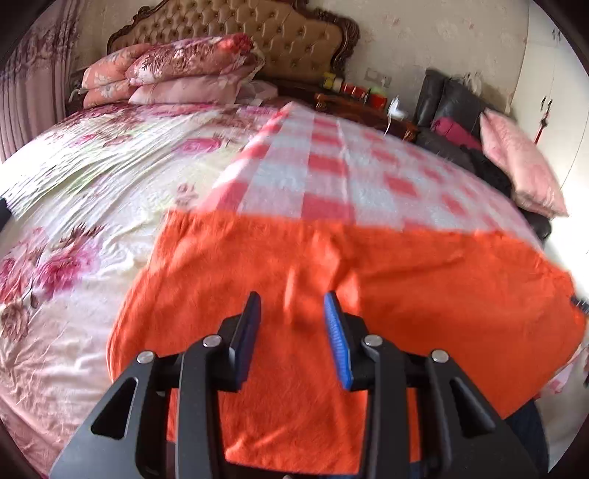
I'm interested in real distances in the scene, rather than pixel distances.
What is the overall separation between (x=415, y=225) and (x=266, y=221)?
171mm

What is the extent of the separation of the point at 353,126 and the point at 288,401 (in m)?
0.561

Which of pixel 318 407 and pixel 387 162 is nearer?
pixel 318 407

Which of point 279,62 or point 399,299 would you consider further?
point 279,62

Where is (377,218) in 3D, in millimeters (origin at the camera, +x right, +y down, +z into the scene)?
(89, -26, 231)

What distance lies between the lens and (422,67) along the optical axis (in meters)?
0.997

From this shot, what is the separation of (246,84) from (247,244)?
1.192 meters

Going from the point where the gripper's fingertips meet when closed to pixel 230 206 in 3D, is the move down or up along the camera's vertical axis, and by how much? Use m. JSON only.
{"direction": "up", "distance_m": 0.068}

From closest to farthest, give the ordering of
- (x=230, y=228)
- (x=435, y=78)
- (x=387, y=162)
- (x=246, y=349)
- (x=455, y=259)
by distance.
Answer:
(x=246, y=349) < (x=230, y=228) < (x=455, y=259) < (x=387, y=162) < (x=435, y=78)

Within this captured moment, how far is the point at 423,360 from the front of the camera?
6.5 centimetres

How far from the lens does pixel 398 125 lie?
3.205ft

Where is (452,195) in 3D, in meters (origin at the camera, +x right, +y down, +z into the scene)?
(0.294, -0.088, 0.341)

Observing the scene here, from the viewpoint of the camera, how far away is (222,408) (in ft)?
0.302

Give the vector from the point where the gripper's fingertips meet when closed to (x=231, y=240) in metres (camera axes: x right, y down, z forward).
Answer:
(-0.046, -0.036, 0.037)

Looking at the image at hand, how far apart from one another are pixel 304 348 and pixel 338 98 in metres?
1.165

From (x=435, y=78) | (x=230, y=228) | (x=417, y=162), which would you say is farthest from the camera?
(x=435, y=78)

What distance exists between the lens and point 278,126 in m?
0.383

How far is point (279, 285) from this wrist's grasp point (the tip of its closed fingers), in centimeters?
2.3

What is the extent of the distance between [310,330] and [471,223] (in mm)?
328

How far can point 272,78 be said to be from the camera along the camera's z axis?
1.187m

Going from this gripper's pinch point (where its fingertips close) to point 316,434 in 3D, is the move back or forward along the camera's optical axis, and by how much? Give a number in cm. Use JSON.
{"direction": "back", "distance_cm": 4.1}

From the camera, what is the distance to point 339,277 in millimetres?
155

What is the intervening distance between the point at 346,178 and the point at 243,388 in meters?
0.258

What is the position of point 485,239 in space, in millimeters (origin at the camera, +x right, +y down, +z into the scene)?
(257, -4, 225)

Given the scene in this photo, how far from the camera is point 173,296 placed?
0.428 feet

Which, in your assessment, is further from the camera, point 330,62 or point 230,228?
point 330,62

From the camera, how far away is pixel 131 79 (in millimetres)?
743
